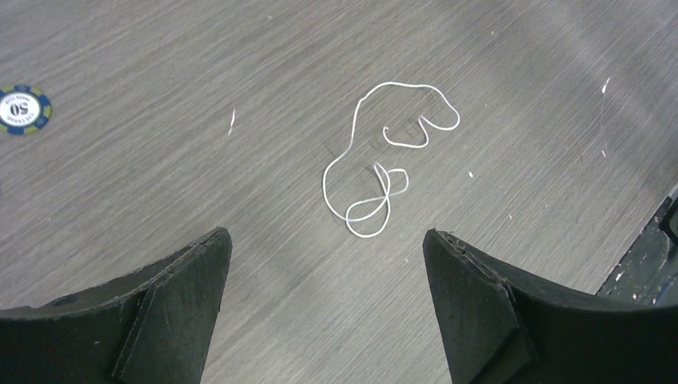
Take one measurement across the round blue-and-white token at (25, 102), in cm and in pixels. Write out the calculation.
True size ≈ 4.0 cm
Edge pixels: (25, 85), (25, 134)
Size in pixels = 134 - 85 = 49 px
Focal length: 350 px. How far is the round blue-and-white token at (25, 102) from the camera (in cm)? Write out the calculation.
Depth = focal length × true size / size in pixels = 350 × 4.0 / 49 = 28.6 cm
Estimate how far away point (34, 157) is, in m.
0.265
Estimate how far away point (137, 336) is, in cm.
7.6
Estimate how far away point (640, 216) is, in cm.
40.5
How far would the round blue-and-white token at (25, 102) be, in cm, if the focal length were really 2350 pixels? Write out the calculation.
Depth = focal length × true size / size in pixels = 2350 × 4.0 / 49 = 191.8 cm
